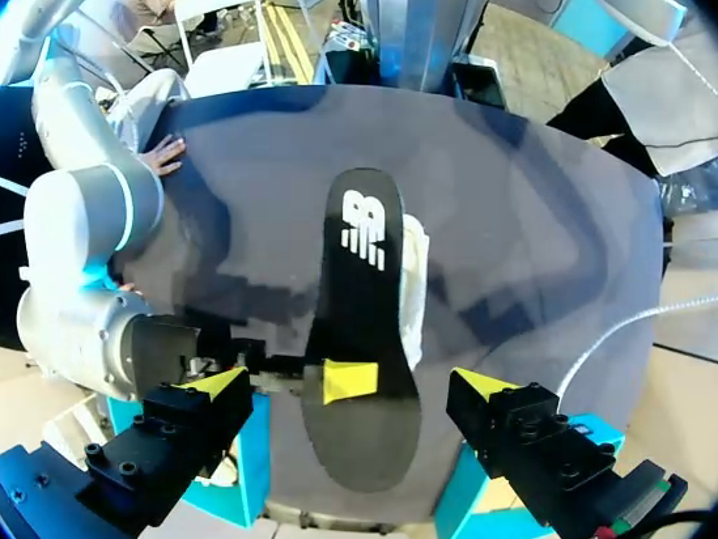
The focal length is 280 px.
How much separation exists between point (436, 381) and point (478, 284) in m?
0.191

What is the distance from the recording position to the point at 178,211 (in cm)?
50.3

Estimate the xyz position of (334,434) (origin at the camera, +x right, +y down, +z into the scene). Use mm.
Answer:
(-17, 122, 177)

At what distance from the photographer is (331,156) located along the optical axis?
0.480 meters

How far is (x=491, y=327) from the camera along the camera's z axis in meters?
0.459

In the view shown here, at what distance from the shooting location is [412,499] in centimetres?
46.3

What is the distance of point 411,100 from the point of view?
470mm

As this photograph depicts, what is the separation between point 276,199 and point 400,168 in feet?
0.770

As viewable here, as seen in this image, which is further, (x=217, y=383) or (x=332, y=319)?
(x=332, y=319)

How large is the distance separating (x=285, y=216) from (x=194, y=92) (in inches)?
37.57

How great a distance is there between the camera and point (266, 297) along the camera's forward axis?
48.7 centimetres

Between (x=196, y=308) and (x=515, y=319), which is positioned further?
(x=196, y=308)

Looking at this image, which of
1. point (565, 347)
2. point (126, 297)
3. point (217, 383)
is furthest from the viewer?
point (565, 347)

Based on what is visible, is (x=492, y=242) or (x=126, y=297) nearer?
(x=126, y=297)

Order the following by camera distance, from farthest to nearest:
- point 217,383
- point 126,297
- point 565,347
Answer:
point 565,347 → point 126,297 → point 217,383

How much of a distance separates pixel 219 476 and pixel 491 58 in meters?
2.249

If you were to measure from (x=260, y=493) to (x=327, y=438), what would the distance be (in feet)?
1.566

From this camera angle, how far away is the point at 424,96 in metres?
0.468

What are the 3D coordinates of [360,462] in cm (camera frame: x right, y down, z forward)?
(0.2, 14.8, 17.5)

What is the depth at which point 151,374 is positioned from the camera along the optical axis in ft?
0.470

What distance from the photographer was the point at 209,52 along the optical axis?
2.846 feet

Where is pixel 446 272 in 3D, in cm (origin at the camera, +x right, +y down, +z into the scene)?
(15.2, 0.6, 46.6)

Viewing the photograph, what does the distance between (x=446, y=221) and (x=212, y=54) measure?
4.302 feet
